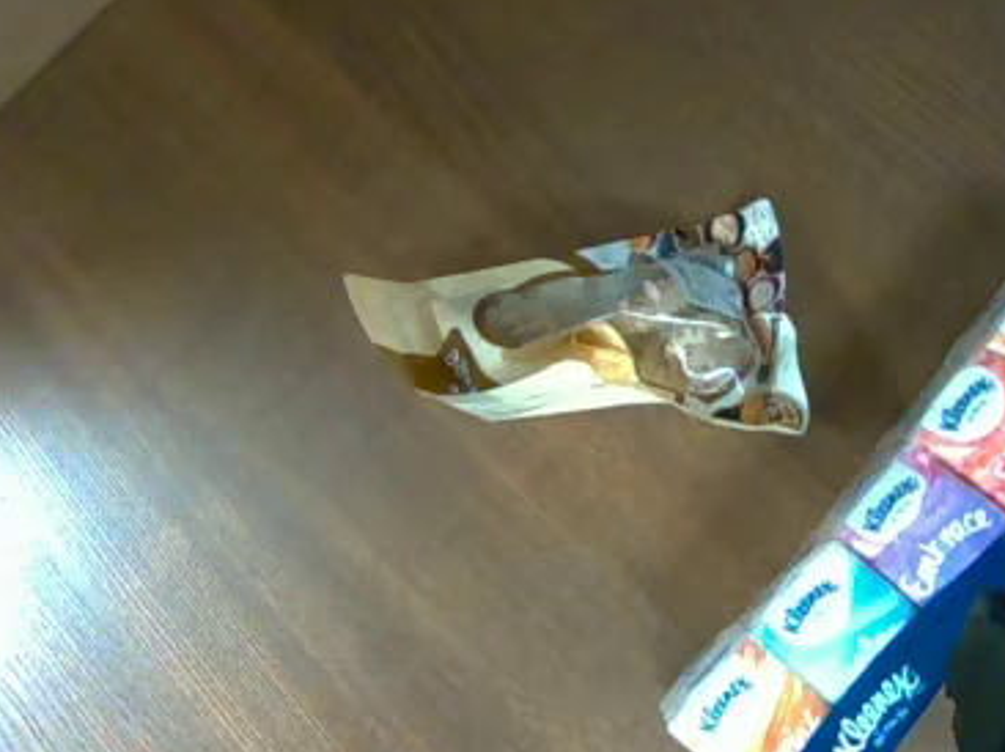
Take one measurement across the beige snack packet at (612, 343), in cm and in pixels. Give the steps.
Actual size ≈ 17.7 cm
Opposite edges: (409, 378), (785, 315)
Size in the image = √((785 - 409)² + (378 - 315)²) = 381 px
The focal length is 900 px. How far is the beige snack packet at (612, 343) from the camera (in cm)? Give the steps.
Depth = focal length × actual size / size in the image = 900 × 17.7 / 381 = 41.8 cm
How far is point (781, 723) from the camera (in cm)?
35.8
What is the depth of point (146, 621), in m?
0.451
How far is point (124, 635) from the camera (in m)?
0.451
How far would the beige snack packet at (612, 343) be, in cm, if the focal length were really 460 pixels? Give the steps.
Depth = focal length × actual size / size in the image = 460 × 17.7 / 381 = 21.4 cm
